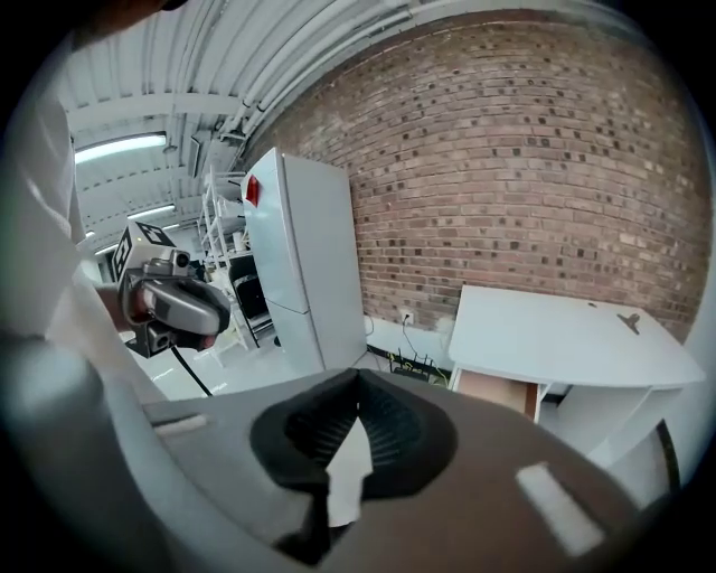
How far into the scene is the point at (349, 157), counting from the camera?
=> about 1096 millimeters
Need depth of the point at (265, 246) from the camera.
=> about 947 millimeters
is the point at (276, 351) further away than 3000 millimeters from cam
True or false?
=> false
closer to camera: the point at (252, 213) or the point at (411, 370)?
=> the point at (252, 213)
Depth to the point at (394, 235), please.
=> about 1102 millimeters
